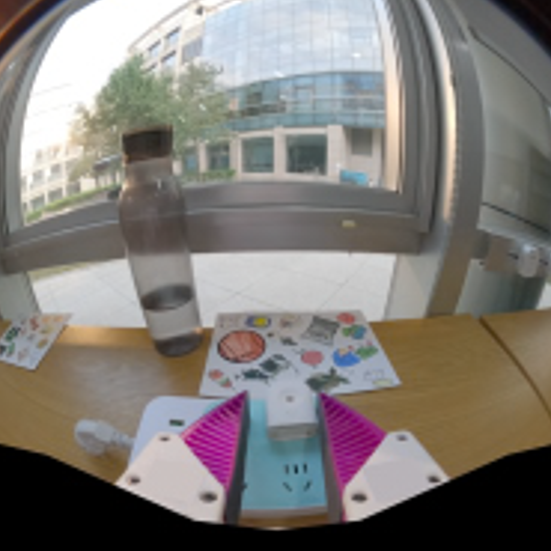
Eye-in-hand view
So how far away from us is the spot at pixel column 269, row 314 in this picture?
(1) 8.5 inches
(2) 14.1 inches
2
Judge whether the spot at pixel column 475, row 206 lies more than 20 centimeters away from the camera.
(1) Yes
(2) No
1
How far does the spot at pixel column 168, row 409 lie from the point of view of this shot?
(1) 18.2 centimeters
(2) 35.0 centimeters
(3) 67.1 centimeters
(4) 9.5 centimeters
1
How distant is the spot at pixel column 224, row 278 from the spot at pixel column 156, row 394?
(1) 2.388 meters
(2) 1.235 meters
1
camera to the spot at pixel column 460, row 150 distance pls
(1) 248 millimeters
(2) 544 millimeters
1
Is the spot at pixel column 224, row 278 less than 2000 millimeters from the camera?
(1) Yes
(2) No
2
